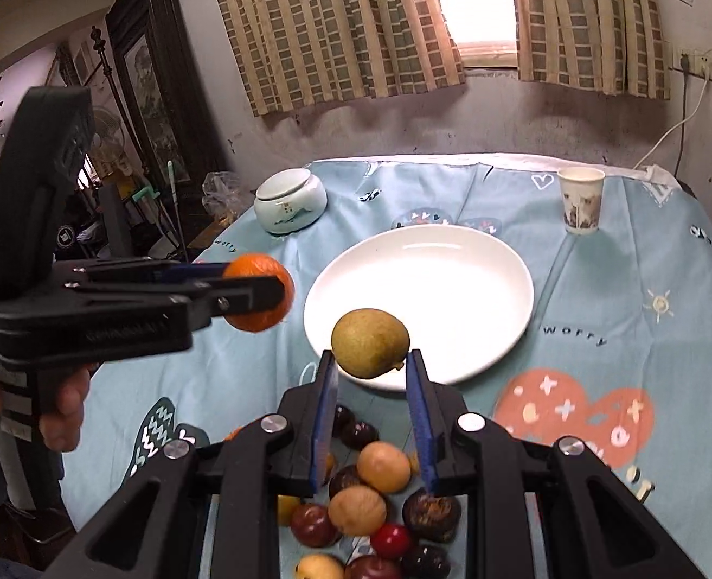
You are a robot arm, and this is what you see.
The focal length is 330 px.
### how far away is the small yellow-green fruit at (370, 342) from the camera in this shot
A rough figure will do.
Approximately 11 cm.

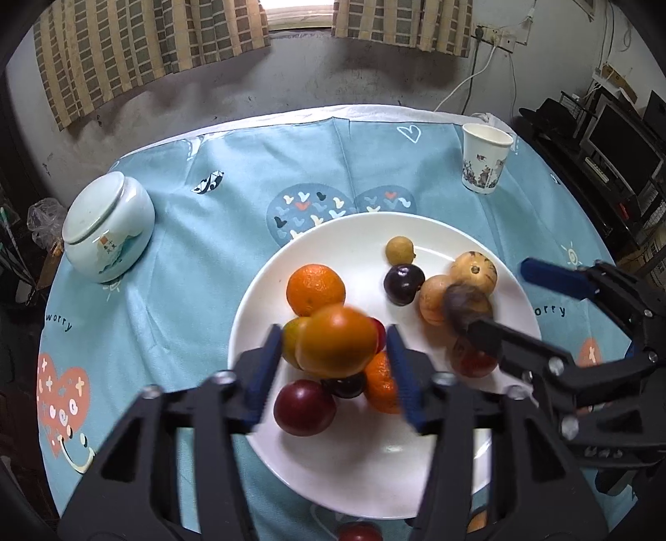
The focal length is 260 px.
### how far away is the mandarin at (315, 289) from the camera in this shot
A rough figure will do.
Approximately 18 cm.

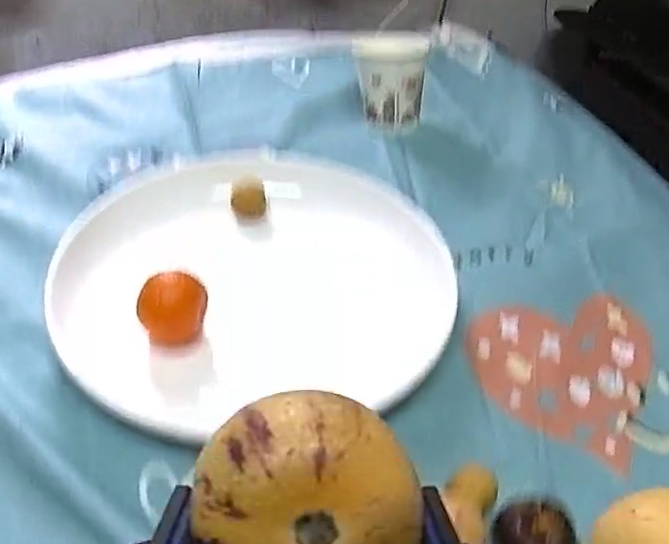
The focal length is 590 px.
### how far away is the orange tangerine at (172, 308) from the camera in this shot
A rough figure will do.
Approximately 31 cm.

